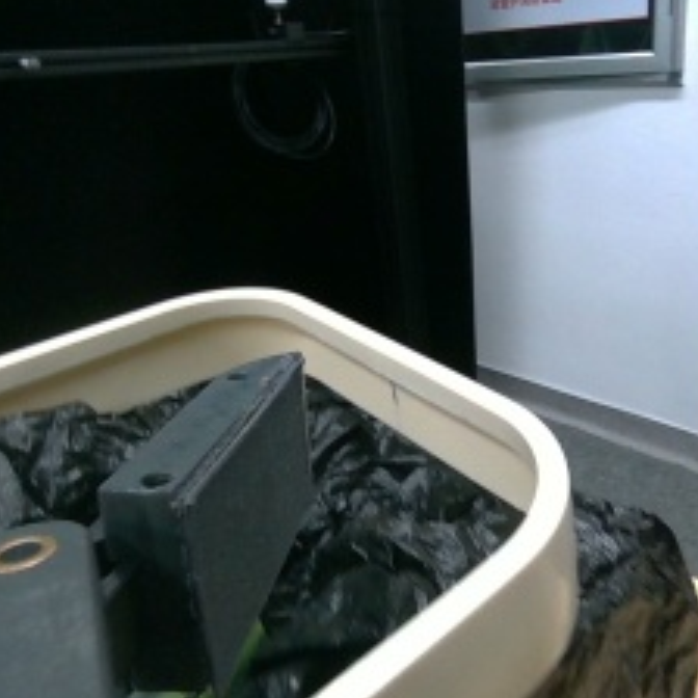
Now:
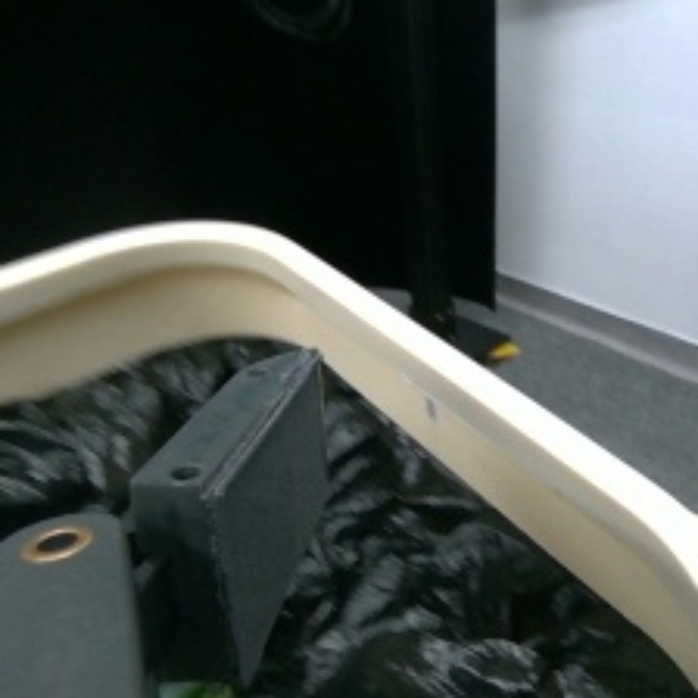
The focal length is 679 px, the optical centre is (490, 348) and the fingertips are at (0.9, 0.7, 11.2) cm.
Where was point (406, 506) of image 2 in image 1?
[380, 465]
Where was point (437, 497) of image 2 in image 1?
[399, 456]
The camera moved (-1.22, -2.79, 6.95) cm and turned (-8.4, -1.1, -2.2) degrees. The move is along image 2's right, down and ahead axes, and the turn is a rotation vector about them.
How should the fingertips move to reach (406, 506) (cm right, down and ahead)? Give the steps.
In image 1: (380, 465)
Lens distortion: small
With the camera's turn undone = (380, 465) rotated by (8.4, 1.1, 2.2) degrees = (392, 360)
Parallax in y = 360 - 506 = -146 px
Pixels from centre = 360 - 348 = 12 px
Depth = (focal length · move down - pixels from centre · move ahead) / parallax = (679 · (-2.79) - 12 · 6.95) / (-146) = (-1894.41 - 83.4) / (-146) = -1977.81 / (-146) = 13.5 cm
Right of the camera = (x - centre x) · depth / focal length = (406 - 490) · 13.5 / 679 = -1.7 cm
Down from the camera = (y - centre y) · depth / focal length = (506 - 348) · 13.5 / 679 = 3.1 cm
Offset = (right, down, depth) - fingertips = (-1.7, 3.1, 13.5) - (0.9, 0.7, 11.2) = (-2.6, 2.4, 2.3) cm
Would closing now pinch that exact spot? no
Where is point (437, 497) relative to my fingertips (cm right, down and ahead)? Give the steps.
In image 1: (399, 456)
Lens distortion: small
With the camera's turn undone = (399, 456) rotated by (8.4, 1.1, 2.2) degrees = (411, 352)
Parallax in y = 352 - 497 = -145 px
Pixels from centre = 352 - 348 = 4 px
Depth = (focal length · move down - pixels from centre · move ahead) / parallax = (679 · (-2.79) - 4 · 6.95) / (-145) = (-1894.41 - 27.8) / (-145) = -1922.21 / (-145) = 13.3 cm
Right of the camera = (x - centre x) · depth / focal length = (437 - 490) · 13.3 / 679 = -1.0 cm
Down from the camera = (y - centre y) · depth / focal length = (497 - 348) · 13.3 / 679 = 2.9 cm
Offset = (right, down, depth) - fingertips = (-1.0, 2.9, 13.3) - (0.9, 0.7, 11.2) = (-1.9, 2.2, 2.1) cm
Would closing now pinch that exact spot? no
